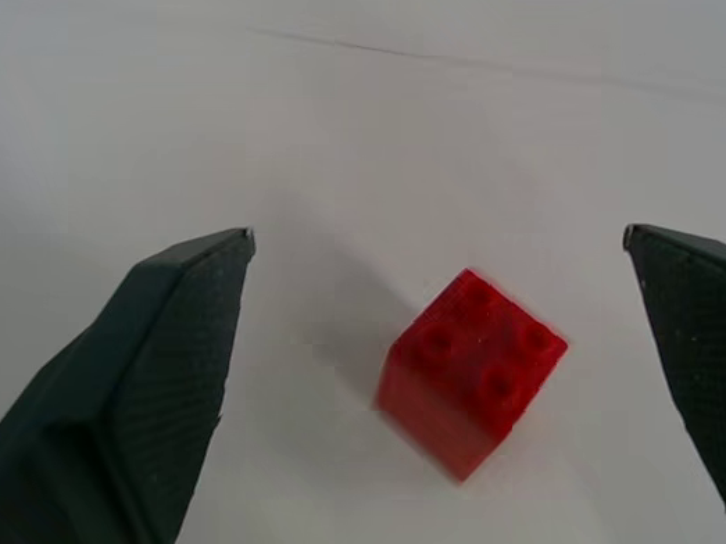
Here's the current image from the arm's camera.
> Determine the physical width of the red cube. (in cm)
Approximately 3.2cm
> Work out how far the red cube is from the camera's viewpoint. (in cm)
Approximately 12.5cm
